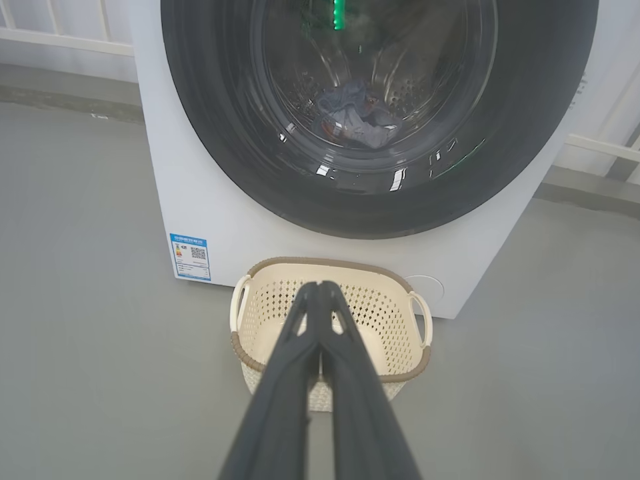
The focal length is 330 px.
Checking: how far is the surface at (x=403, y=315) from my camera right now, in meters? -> 0.552 m.
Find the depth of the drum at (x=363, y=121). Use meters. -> 0.544 m.
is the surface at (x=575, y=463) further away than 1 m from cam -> Nope.
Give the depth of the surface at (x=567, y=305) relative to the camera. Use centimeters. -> 78.8 cm.
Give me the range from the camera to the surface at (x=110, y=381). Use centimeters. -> 50.3 cm.
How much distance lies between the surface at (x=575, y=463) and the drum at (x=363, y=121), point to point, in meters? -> 0.647 m.
